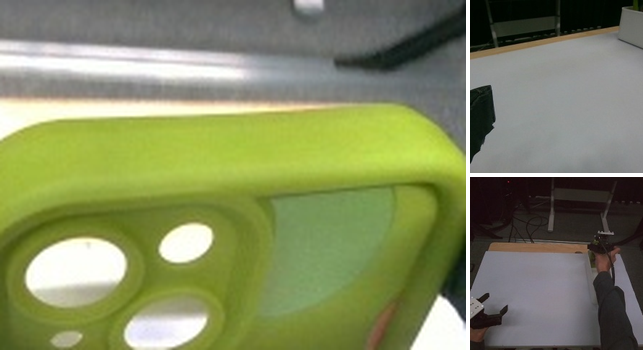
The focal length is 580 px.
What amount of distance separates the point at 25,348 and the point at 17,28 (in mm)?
1259

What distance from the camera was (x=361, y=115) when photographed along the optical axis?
0.085 meters

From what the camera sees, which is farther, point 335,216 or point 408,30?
point 408,30

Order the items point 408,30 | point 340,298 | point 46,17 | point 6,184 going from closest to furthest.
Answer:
point 6,184 < point 340,298 < point 46,17 < point 408,30

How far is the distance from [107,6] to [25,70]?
0.871 feet

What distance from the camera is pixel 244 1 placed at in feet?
4.574

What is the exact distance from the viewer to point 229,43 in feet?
4.278

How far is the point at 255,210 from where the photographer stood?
75 mm

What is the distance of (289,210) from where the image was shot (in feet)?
0.254

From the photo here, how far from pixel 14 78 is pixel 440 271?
3.817 feet

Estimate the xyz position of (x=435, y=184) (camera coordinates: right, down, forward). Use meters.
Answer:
(0.027, 0.001, 0.082)

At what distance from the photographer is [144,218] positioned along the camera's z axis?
71 mm

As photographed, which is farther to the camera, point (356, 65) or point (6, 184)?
point (356, 65)

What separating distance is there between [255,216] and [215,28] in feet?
4.249

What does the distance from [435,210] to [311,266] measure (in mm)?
19

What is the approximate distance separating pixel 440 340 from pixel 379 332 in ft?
0.548

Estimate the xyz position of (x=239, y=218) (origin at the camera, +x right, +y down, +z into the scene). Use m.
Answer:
(0.001, 0.006, 0.074)

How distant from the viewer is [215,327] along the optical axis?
0.082 meters

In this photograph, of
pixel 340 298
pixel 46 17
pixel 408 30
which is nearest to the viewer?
pixel 340 298

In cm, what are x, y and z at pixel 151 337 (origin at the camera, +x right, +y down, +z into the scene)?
(-1.2, 2.3, 8.1)

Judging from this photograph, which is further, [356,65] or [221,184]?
[356,65]

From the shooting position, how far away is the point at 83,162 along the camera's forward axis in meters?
0.068

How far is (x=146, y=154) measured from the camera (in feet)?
0.232
